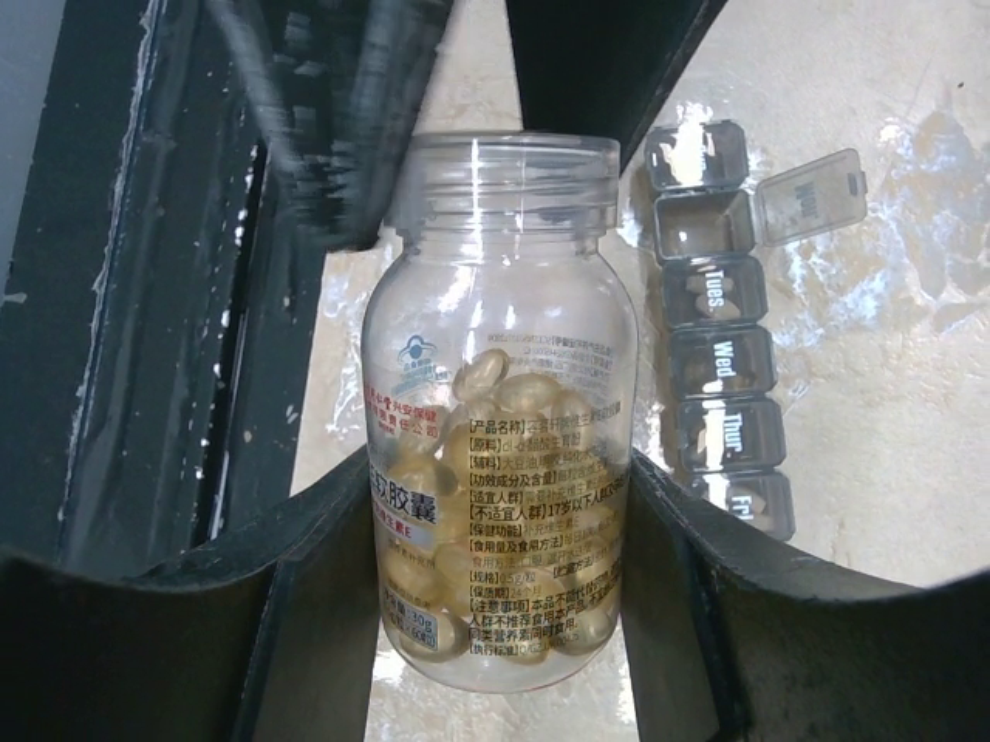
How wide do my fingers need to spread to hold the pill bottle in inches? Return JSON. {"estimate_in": 2}
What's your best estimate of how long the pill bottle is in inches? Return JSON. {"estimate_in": 4}
